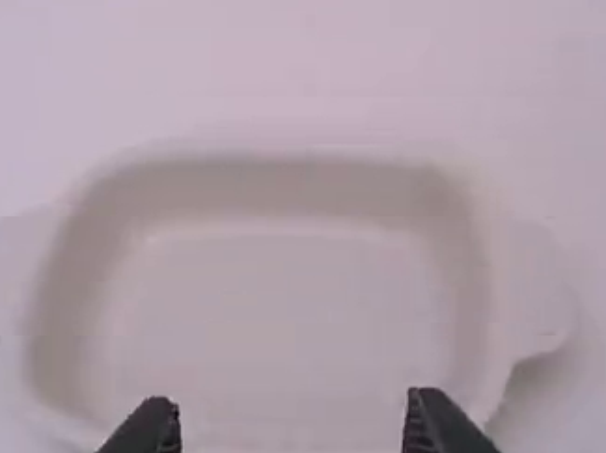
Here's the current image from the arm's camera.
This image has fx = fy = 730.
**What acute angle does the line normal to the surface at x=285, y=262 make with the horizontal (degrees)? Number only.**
89

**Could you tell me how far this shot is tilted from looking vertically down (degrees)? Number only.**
36

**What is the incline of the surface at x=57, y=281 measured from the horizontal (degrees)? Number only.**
75

